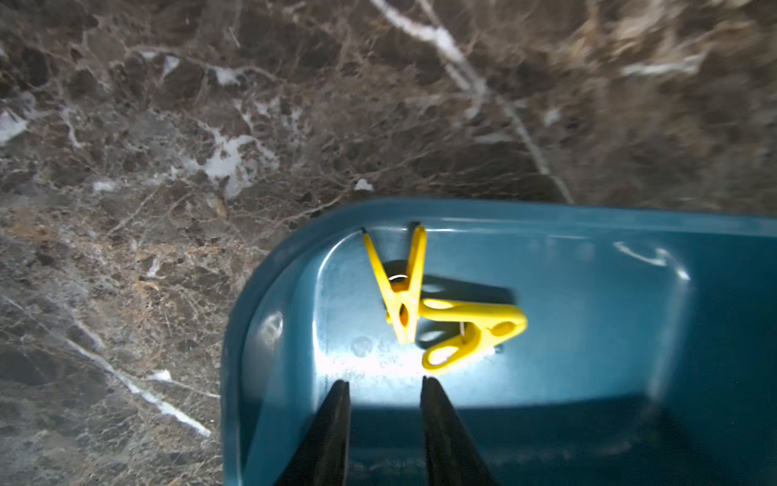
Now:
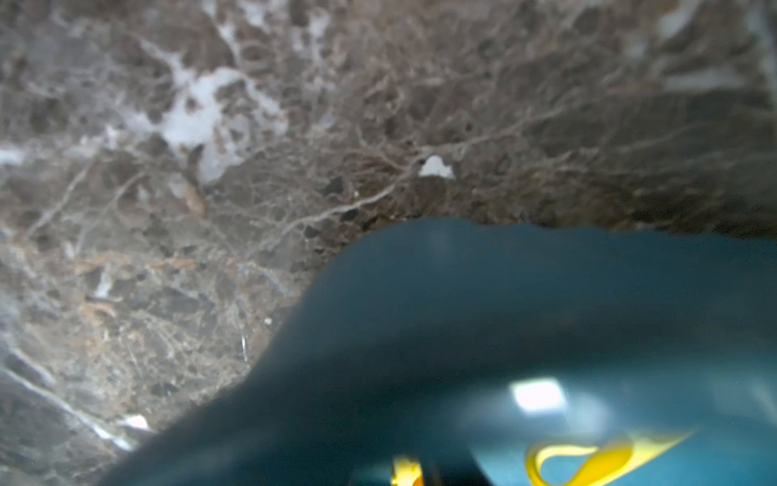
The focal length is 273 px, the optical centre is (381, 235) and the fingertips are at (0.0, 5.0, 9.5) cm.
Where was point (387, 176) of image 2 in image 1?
[337, 191]
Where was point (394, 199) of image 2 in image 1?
[341, 203]
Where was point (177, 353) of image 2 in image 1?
[200, 315]
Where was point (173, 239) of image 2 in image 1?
[205, 234]
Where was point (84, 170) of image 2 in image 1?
[153, 193]
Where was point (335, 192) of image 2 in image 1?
[307, 201]
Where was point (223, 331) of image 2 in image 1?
[234, 295]
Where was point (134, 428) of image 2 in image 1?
[159, 381]
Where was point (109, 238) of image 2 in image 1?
[163, 235]
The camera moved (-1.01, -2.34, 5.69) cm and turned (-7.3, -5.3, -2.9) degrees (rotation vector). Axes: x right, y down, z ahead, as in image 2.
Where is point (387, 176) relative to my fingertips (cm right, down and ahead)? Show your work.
In image 1: (337, 191)
Lens distortion: small
Without the rotation = (337, 191) rotated by (7.3, 5.3, 2.9) degrees = (365, 153)
Disparity in y = 153 - 176 = -23 px
Pixels from centre = 153 - 235 = -82 px
Depth = (focal length * move down - pixels from centre * move ahead) / disparity = (273 * (-2.34) - (-82) * 5.69) / (-23) = (-638.82 - (-466.58)) / (-23) = -172.24 / (-23) = 7.5 cm
Right of the camera = (x - centre x) * depth / focal length = (387 - 381) * 7.5 / 273 = 0.2 cm
Down from the camera = (y - centre y) * depth / focal length = (176 - 235) * 7.5 / 273 = -1.6 cm
From the fingertips = (right, down, depth) - fingertips = (0.2, -1.6, 7.5) - (0.0, 5.0, 9.5) = (0.2, -6.6, -2.0) cm
Between the fingers? no
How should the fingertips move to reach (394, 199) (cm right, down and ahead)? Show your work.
In image 1: (341, 203)
Lens distortion: small
Without the rotation = (341, 203) rotated by (7.3, 5.3, 2.9) degrees = (368, 166)
Disparity in y = 166 - 199 = -33 px
Pixels from centre = 166 - 235 = -69 px
Depth = (focal length * move down - pixels from centre * move ahead) / disparity = (273 * (-2.34) - (-69) * 5.69) / (-33) = (-638.82 - (-392.61)) / (-33) = -246.21 / (-33) = 7.5 cm
Right of the camera = (x - centre x) * depth / focal length = (394 - 381) * 7.5 / 273 = 0.4 cm
Down from the camera = (y - centre y) * depth / focal length = (199 - 235) * 7.5 / 273 = -1.0 cm
From the fingertips = (right, down, depth) - fingertips = (0.4, -1.0, 7.5) - (0.0, 5.0, 9.5) = (0.4, -6.0, -2.0) cm
Between the fingers? no
